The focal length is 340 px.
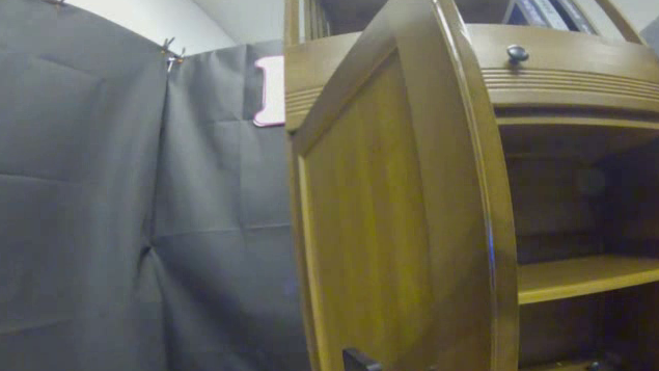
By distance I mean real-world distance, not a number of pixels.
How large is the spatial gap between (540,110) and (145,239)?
3.301 ft

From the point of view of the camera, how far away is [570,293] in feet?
0.960

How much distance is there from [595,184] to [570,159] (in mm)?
90

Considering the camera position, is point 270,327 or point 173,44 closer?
point 270,327

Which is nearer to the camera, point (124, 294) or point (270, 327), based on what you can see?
point (124, 294)

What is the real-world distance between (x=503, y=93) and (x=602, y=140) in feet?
0.748

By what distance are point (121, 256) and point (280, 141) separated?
0.637 m

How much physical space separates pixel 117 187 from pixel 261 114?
54.2 cm

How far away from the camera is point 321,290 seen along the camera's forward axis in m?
0.344

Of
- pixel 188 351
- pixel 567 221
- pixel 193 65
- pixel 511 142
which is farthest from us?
pixel 193 65

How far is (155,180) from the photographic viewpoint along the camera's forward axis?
3.283 feet

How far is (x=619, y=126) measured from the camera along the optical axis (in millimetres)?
313

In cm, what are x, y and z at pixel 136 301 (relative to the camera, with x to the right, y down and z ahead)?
(-54.9, 33.4, 76.2)

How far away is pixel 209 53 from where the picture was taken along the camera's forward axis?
1.262 m

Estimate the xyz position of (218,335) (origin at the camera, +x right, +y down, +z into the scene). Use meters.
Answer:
(-0.349, 0.495, 0.870)

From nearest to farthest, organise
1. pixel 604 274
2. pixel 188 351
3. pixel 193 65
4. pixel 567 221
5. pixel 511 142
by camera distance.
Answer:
pixel 604 274, pixel 511 142, pixel 567 221, pixel 188 351, pixel 193 65

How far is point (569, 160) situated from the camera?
60.2cm

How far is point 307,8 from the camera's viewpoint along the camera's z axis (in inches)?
24.97

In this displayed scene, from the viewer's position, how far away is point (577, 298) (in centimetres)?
56.0

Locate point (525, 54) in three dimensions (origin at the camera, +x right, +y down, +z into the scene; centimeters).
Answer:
(23.7, -20.4, 34.1)

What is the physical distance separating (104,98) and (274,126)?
60.7cm

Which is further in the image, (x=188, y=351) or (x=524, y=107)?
(x=188, y=351)

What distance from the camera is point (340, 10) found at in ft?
2.845
